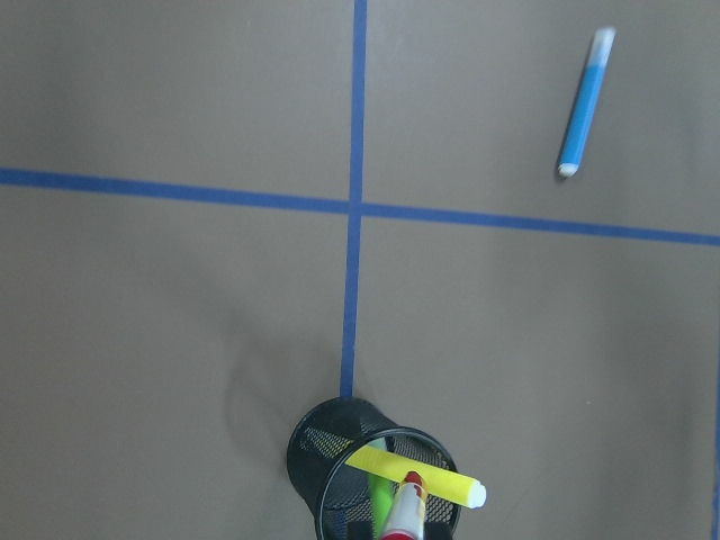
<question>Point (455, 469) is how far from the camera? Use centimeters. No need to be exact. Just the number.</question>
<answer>31</answer>
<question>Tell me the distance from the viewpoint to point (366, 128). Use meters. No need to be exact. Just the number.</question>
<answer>0.39</answer>
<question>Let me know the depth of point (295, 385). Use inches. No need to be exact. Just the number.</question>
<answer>15</answer>
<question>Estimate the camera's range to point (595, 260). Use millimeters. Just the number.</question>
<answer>464</answer>
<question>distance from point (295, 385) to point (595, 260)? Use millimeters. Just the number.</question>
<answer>286</answer>
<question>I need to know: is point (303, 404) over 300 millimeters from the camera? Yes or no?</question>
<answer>yes</answer>
